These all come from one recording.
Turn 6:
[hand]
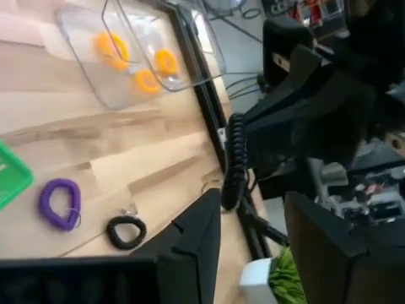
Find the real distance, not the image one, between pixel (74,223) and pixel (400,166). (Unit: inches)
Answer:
Roughly 34.0 inches.
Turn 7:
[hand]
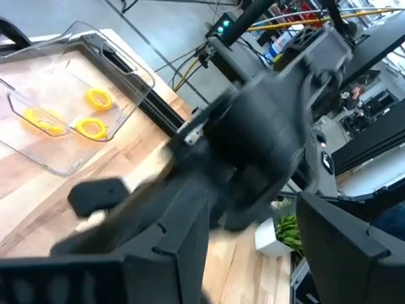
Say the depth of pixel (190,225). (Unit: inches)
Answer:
Roughly 2.9 inches.
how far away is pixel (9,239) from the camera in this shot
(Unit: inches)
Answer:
Roughly 13.5 inches.
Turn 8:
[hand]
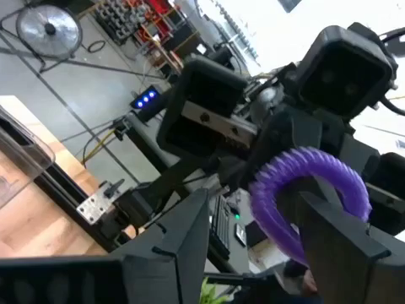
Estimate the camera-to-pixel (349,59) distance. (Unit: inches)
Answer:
Roughly 6.2 inches.
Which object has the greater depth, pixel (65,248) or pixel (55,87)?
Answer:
Pixel (55,87).
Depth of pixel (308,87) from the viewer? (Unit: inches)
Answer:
Roughly 6.9 inches.
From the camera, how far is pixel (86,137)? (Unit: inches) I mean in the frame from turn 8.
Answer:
Roughly 102.4 inches.
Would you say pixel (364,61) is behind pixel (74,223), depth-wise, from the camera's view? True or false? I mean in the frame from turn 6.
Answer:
False.
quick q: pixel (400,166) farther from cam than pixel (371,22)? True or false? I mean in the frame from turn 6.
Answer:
True.
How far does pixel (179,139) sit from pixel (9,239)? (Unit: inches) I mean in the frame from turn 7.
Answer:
Roughly 11.1 inches.
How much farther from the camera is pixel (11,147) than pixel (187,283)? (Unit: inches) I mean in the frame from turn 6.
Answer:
Roughly 9.1 inches.
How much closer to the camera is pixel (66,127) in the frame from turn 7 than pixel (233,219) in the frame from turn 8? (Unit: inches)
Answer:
34.7 inches.
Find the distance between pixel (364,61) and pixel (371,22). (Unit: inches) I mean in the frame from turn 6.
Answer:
Roughly 1.0 inches.
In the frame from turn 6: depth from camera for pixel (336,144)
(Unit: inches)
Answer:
Roughly 6.6 inches.
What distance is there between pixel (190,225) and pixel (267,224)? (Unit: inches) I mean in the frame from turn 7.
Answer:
Roughly 23.4 inches.
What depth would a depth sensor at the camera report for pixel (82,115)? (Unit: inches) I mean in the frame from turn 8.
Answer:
Roughly 109.9 inches.
